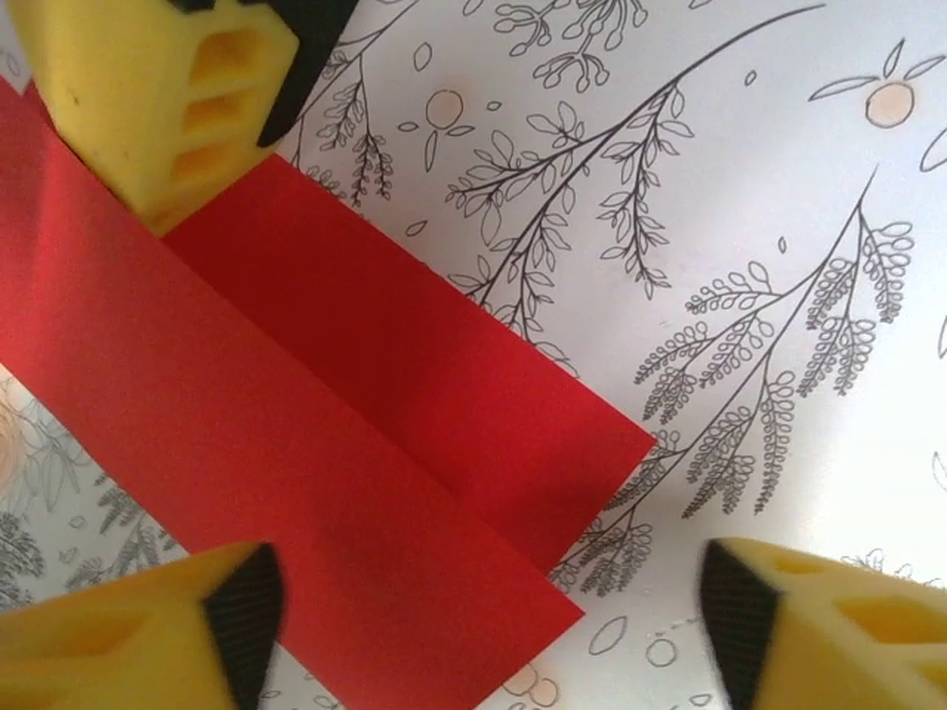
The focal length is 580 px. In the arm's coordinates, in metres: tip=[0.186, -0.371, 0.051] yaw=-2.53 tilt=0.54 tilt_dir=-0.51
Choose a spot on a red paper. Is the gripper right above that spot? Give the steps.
Red paper: pixel (534, 451)
Where the gripper would land: (528, 515)
Error right in the picture ≈ 0.001 m
Error up in the picture ≈ 0.014 m
Picture right, in the arm's axes = (cos(yaw), sin(yaw)) = (cos(-2.53), sin(-2.53)) = (-0.819, -0.574)
Picture up, in the arm's axes = (-sin(yaw), cos(yaw)) = (0.574, -0.819)
Move = error right × picture right + error up × picture up = 0.001 × (-0.819, -0.574) + 0.014 × (0.574, -0.819) = (0.007, -0.012) m
New position = tip + move = (0.186, -0.371) + (0.007, -0.012) = (0.193, -0.383) m
Distance to move = √(0.007² + (-0.012)²) = 0.014 m
Lined up (within 0.02 m)? 0.014 < 0.02, so yes
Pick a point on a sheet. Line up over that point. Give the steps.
Sheet: pixel (699, 191)
Where the gripper would land: (528, 515)
Error right in the picture ≈ 0.037 m
Error up in the picture ≈ 0.068 m
Picture right, in the arm's axes = (cos(yaw), sin(yaw)) = (cos(-2.53), sin(-2.53)) = (-0.819, -0.574)
Picture up, in the arm's axes = (-sin(yaw), cos(yaw)) = (0.574, -0.819)
Move = error right × picture right + error up × picture up = 0.037 × (-0.819, -0.574) + 0.068 × (0.574, -0.819) = (0.009, -0.077) m
New position = tip + move = (0.186, -0.371) + (0.009, -0.077) = (0.195, -0.448) m
Distance to move = √(0.009² + (-0.077)²) = 0.078 m
Lined up already (within 0.02 m)? 0.078 ≥ 0.02, so no
